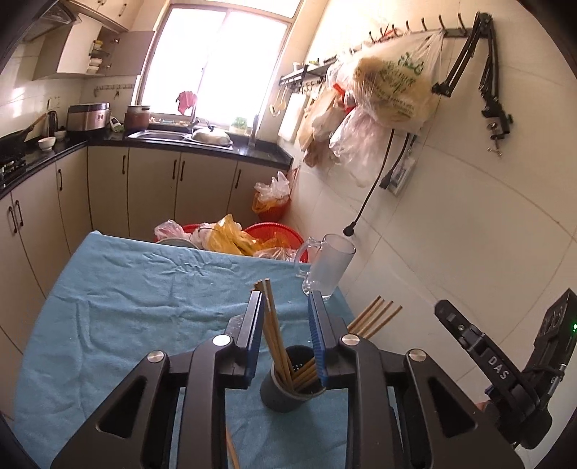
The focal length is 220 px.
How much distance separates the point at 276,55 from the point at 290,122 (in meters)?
0.767

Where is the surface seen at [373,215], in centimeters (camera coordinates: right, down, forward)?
(27.4, -7.8, 65.7)

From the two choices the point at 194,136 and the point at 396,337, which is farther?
the point at 194,136

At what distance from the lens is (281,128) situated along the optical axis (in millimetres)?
1568

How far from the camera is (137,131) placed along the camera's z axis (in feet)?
4.145

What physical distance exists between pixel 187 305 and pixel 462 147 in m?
0.695

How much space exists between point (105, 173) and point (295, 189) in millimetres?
1291

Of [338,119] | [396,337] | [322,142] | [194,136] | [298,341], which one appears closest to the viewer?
[298,341]

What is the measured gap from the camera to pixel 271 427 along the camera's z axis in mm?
245

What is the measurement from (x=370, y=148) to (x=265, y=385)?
0.668m

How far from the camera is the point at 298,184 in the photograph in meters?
1.247

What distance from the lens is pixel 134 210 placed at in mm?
1280

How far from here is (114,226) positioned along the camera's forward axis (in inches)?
50.60

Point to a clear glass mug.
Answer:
(328, 267)

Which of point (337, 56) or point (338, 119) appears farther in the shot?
point (338, 119)

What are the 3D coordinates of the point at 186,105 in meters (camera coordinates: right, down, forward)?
(-0.741, -0.997, 1.295)

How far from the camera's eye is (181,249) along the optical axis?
520 mm

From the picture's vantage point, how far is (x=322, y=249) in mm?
492

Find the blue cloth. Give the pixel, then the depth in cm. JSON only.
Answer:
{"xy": [126, 307], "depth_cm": 32.5}

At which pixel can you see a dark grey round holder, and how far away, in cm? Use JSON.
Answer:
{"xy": [285, 393], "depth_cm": 23.0}
